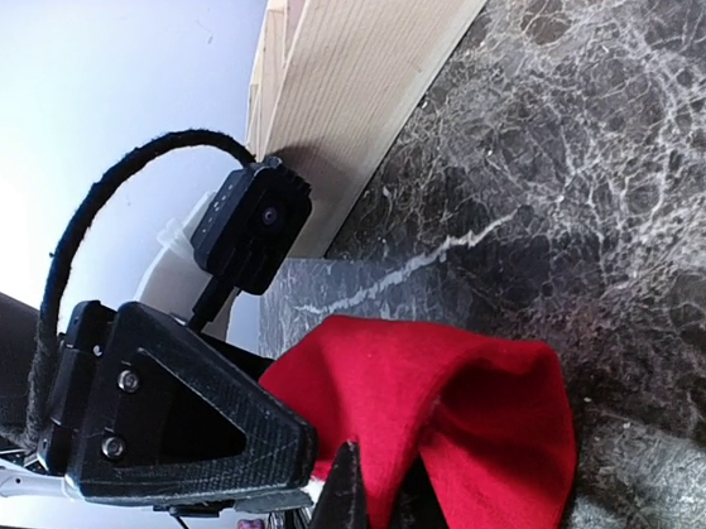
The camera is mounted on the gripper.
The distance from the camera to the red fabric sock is 2.8 inches.
